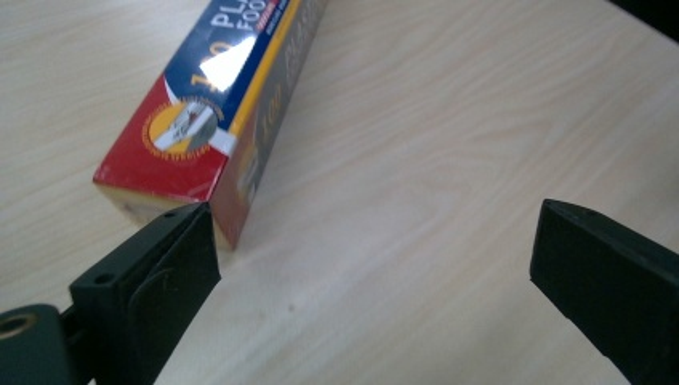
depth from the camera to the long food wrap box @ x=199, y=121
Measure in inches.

6.3

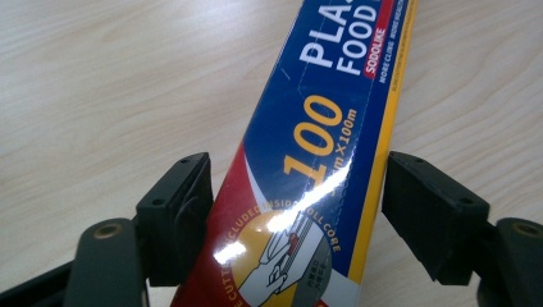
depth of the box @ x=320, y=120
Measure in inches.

4.0

